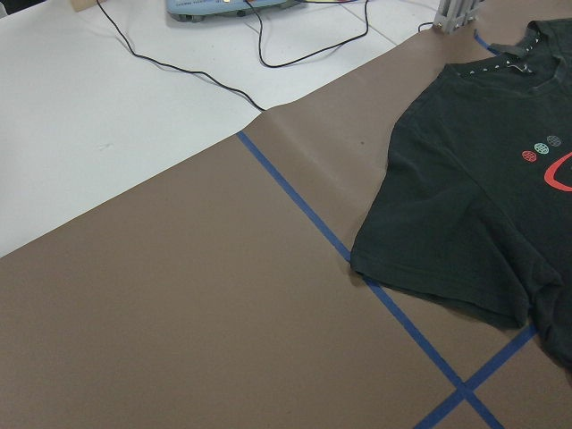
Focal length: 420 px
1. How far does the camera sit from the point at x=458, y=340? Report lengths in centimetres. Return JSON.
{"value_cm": 41.1}
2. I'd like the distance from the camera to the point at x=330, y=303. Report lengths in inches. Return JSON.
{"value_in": 17.1}
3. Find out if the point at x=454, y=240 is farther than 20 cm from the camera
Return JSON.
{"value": true}
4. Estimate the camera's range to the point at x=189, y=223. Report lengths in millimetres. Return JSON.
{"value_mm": 493}
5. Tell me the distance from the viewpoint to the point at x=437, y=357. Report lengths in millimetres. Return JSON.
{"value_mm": 403}
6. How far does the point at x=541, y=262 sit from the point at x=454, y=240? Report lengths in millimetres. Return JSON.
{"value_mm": 87}
